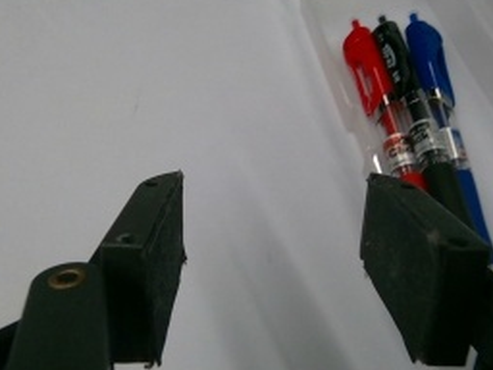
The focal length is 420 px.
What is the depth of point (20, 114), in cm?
22.6
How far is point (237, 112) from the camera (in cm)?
20.9
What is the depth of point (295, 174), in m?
0.189
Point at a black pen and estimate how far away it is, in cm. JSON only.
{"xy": [438, 170], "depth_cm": 16.2}
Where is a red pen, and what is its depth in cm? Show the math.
Position in the image: (384, 108)
Endpoints: (366, 115), (399, 100)
Apparent size = sqrt((399 - 366)^2 + (115 - 100)^2) = 36 px
Real size: about 1.5 cm
Distance = focal length * real size / apparent size = 420 * 1.5 / 36 = 17.5 cm
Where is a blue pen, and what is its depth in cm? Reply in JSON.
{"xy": [424, 39], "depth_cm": 20.3}
